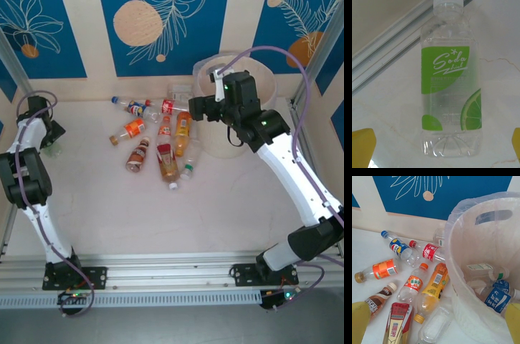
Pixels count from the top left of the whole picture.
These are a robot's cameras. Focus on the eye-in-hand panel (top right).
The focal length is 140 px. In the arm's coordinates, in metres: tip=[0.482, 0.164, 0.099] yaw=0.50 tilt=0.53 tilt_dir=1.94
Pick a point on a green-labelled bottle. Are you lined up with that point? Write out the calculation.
Green-labelled bottle: at (450, 87)
Spot straight below the gripper: (442, 128)
Offset right in the image ≈ 0.007 m
Offset up in the image ≈ 0.034 m
Image right, in the arm's axes = (cos(yaw), sin(yaw)) = (cos(0.50), sin(0.50)) = (0.878, 0.479)
Image up, in the arm's axes = (-sin(yaw), cos(yaw)) = (-0.479, 0.878)
Move = offset right * image right + offset up * image up = 0.007 * (0.878, 0.479) + 0.034 * (-0.479, 0.878) = (-0.010, 0.033) m
Goal = tip + move = (0.482, 0.164) + (-0.010, 0.033) = (0.472, 0.197) m
Distance to move = sqrt((-0.010)^2 + 0.033^2) = 0.034 m
Lined up (within 0.02 m)? 0.034 >= 0.02, so no
